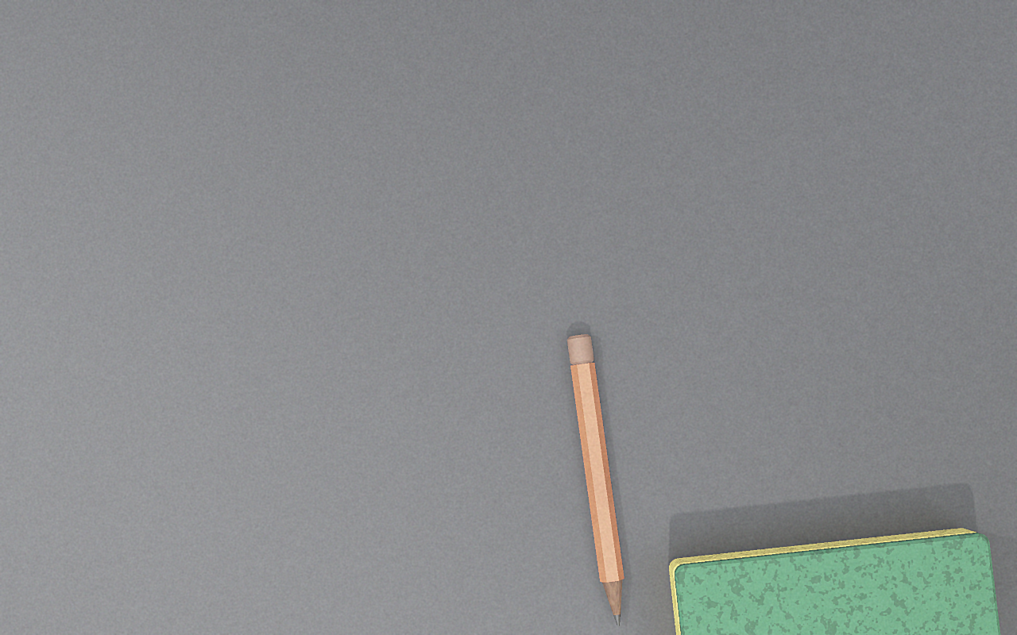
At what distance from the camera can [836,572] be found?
0.525m

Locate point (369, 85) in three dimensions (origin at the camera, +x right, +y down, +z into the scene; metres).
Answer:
(-0.048, -0.080, 0.557)

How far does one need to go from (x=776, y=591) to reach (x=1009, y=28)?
21.1 cm

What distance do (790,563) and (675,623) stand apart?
4.6 cm

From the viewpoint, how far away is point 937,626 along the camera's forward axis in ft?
1.720

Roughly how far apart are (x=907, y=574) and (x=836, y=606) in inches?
1.01

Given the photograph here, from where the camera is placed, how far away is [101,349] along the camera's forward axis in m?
0.553

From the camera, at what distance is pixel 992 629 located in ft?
1.720

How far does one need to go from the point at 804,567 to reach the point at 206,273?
224 millimetres

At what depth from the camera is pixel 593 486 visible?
1.782ft

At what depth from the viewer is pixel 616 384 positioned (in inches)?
21.75

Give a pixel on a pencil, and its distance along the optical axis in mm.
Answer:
(597, 469), 543 mm

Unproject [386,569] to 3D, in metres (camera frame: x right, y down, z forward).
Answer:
(-0.042, 0.086, 0.550)

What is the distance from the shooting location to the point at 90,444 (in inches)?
21.72

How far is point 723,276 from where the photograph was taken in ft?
1.818
